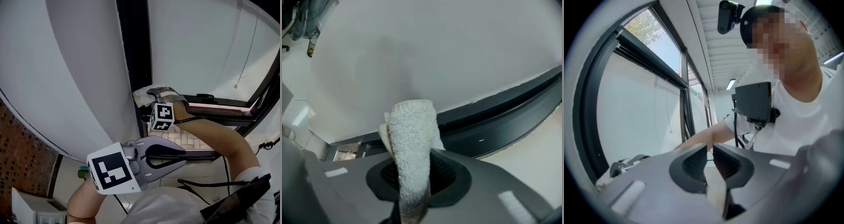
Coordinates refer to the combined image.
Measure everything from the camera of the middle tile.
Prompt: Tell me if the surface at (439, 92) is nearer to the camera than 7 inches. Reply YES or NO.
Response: YES

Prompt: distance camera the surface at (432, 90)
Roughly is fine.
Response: 13 centimeters

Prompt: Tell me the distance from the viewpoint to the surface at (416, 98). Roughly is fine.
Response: 14 centimeters

